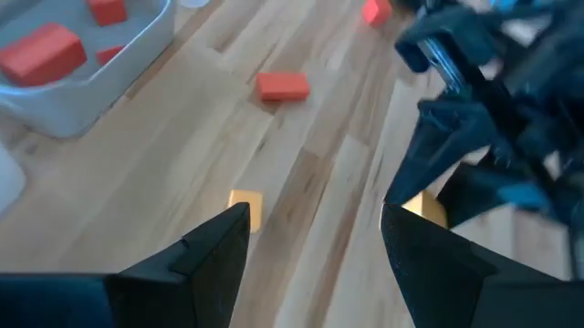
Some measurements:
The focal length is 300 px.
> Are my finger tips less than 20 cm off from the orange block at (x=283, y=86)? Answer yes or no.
No.
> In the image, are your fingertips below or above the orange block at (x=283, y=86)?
Below.
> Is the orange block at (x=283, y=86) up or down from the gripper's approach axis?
Up.
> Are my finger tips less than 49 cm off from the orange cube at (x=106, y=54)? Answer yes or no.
Yes.
